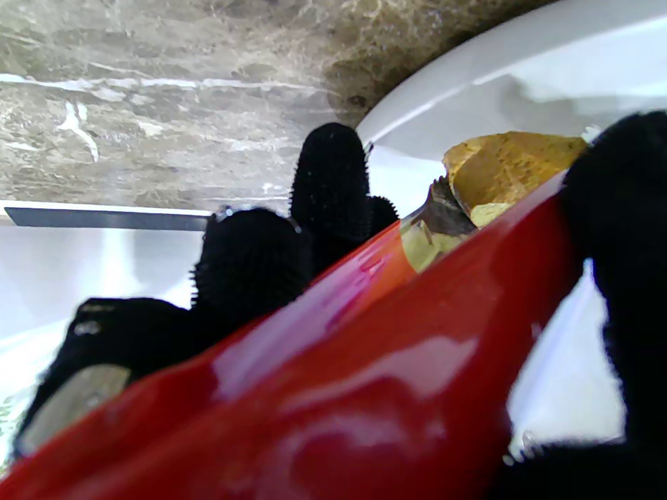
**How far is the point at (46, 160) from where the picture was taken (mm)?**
I'd say 244 millimetres.

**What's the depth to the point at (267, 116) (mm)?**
Approximately 215 millimetres.

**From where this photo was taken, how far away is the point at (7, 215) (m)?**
It's roughly 0.354 metres from the lens.

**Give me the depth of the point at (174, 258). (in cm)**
46.1 centimetres.

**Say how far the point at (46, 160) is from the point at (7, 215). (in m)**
0.170 metres

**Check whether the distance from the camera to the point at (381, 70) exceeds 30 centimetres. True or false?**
false

